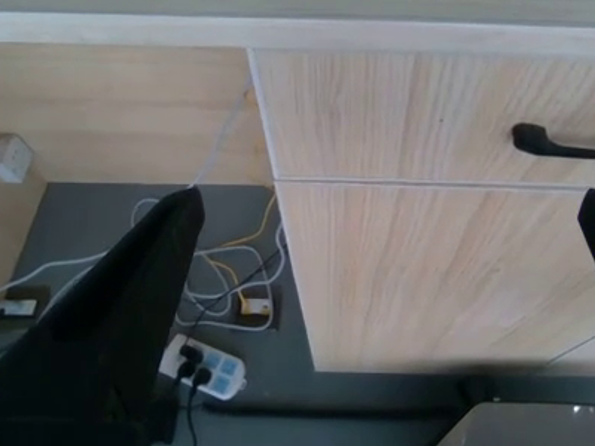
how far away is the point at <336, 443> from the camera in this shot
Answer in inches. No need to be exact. Roughly 38 in.
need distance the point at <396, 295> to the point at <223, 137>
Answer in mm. Estimated: 595 mm.
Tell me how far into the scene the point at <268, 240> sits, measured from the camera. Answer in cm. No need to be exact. Estimated at 112 cm.
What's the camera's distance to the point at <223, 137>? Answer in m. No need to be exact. Roughly 1.04 m.
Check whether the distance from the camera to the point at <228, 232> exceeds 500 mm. Yes
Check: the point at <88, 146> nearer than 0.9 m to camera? No
